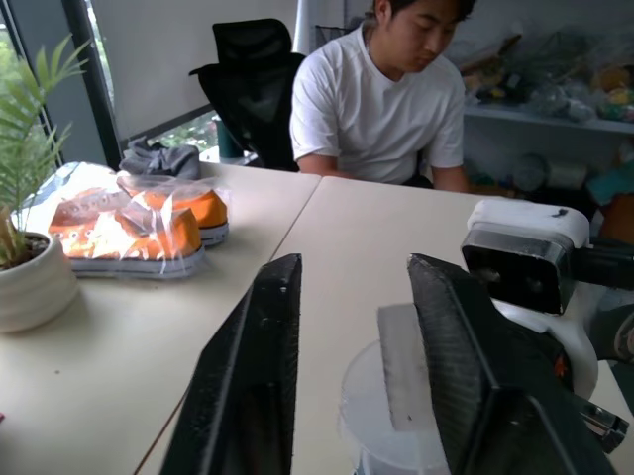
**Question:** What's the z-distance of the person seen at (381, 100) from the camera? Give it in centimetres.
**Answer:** The camera is 96.3 centimetres from the person seen at (381, 100).

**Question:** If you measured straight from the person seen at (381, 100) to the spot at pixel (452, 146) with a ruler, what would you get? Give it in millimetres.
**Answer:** About 253 millimetres.

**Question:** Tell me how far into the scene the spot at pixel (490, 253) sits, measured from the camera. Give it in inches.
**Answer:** Looks like 6.6 inches.

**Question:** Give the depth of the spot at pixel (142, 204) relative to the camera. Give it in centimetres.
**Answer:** Roughly 46.9 centimetres.

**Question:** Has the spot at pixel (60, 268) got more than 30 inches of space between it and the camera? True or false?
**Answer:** false

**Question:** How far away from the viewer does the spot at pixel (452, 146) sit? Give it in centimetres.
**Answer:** 106.9 centimetres or so.

